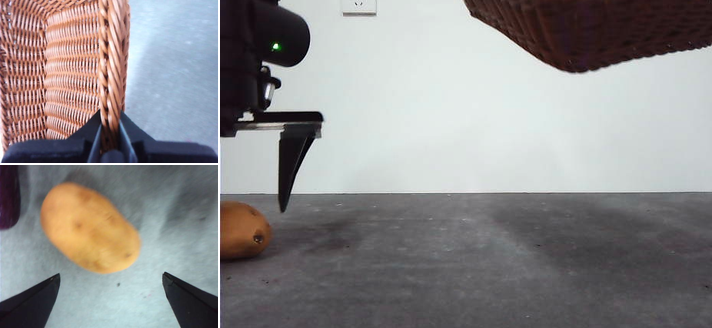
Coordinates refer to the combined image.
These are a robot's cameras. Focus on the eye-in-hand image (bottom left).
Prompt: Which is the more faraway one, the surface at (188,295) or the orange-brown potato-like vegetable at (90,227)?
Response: the orange-brown potato-like vegetable at (90,227)

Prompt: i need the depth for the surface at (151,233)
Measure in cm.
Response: roughly 17.9 cm

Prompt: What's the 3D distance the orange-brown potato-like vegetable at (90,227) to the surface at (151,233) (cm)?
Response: roughly 8.5 cm

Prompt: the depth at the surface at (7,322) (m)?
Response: roughly 0.074 m

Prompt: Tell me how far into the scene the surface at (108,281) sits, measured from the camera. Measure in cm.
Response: roughly 19.5 cm

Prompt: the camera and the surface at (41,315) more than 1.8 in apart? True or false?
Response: true

